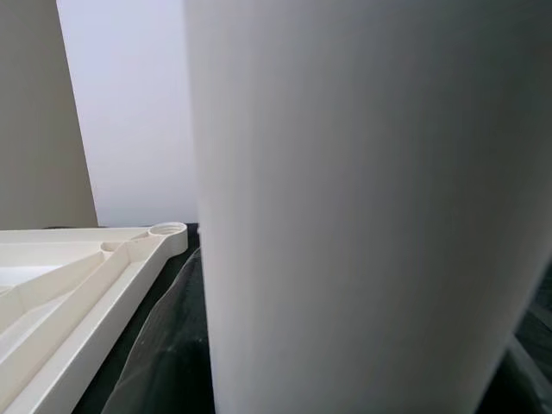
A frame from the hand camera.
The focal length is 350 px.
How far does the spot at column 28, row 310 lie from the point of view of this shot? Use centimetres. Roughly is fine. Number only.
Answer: 35
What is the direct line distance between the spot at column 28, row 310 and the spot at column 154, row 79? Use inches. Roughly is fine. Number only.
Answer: 14
